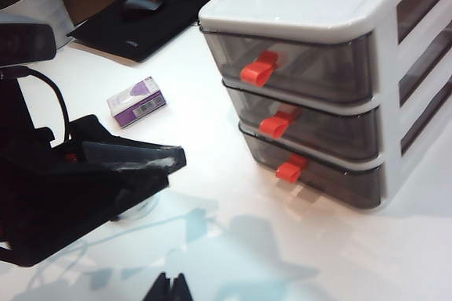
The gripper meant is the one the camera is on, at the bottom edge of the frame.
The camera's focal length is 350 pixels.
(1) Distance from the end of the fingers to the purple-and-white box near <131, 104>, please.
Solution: 0.415 m.
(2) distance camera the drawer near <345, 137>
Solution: 0.236 m.
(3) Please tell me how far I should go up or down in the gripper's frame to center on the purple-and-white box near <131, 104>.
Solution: Down by 0.120 m.
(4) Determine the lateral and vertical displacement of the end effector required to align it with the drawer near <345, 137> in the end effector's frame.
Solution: Right by 0.098 m and down by 0.035 m.
